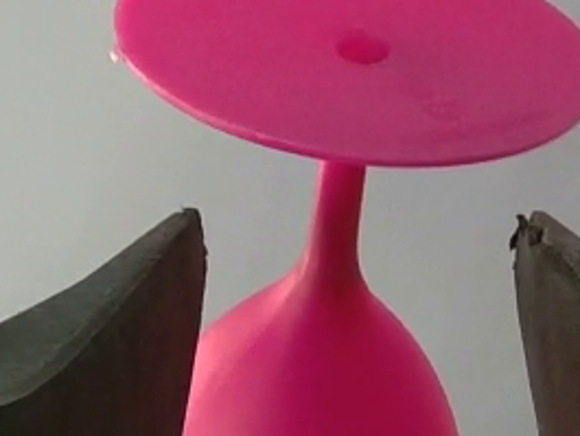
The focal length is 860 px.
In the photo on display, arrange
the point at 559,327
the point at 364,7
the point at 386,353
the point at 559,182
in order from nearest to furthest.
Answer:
1. the point at 559,327
2. the point at 364,7
3. the point at 386,353
4. the point at 559,182

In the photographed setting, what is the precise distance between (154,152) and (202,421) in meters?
0.55

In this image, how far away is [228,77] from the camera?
124 millimetres

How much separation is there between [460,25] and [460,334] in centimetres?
58.8

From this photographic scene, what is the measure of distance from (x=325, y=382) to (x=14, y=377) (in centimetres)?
8.3

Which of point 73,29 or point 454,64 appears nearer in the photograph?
point 454,64

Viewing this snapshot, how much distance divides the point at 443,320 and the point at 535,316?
577mm

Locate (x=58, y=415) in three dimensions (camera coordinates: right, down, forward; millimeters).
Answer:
(-21, 18, 82)

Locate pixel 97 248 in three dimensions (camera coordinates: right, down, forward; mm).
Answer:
(-156, 24, 722)

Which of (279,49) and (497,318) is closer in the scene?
(279,49)

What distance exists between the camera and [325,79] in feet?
0.41

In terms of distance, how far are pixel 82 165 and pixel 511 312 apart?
36.7cm

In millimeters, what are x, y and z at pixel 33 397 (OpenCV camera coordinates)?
(-22, 15, 78)

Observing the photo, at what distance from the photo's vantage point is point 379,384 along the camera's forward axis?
6.40 inches

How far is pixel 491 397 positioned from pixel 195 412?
0.59 meters

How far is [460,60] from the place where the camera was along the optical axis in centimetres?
13.1

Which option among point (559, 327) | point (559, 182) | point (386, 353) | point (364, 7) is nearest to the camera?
point (559, 327)

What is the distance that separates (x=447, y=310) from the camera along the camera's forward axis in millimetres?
698

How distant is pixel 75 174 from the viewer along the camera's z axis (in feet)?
2.33

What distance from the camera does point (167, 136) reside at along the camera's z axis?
68.9cm

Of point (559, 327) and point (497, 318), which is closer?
point (559, 327)

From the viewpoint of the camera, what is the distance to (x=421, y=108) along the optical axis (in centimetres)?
12.2

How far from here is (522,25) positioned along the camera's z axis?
0.14 metres
